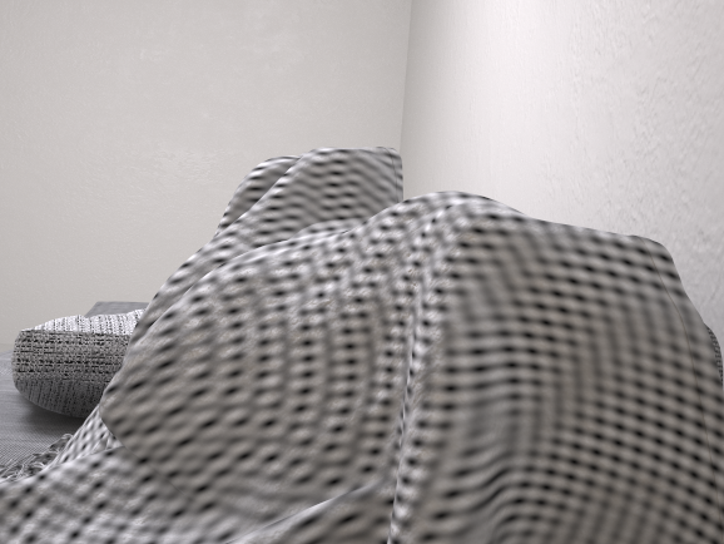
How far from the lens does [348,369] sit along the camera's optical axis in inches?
32.2

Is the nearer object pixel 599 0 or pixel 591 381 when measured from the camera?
pixel 591 381

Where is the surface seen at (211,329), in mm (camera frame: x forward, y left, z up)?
(871, 118, -44)

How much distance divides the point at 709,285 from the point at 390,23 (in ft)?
20.1

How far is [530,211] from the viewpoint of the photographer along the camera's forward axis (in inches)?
83.6

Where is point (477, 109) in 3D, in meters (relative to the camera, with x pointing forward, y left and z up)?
(3.08, -0.32, 0.45)

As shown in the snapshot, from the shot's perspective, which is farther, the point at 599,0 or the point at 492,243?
the point at 599,0

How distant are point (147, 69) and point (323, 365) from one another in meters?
6.42

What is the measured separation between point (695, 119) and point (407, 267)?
1.63 ft

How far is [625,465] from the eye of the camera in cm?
78

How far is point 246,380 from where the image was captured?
0.84 metres

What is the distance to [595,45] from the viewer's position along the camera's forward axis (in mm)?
1665

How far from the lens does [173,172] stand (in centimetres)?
697

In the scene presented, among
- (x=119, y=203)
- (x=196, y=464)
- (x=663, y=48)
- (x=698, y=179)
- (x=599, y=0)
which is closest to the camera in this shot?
(x=196, y=464)

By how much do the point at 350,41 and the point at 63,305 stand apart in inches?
96.6

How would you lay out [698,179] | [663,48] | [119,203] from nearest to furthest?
[698,179]
[663,48]
[119,203]

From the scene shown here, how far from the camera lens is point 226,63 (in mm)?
6968

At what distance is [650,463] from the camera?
0.78 m

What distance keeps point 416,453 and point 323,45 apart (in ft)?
21.2

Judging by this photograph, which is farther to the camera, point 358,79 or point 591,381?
point 358,79

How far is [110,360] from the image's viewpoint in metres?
1.51

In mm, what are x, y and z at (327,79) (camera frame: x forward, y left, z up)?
(6989, 220, 1221)

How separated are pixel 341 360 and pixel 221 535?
0.49 feet
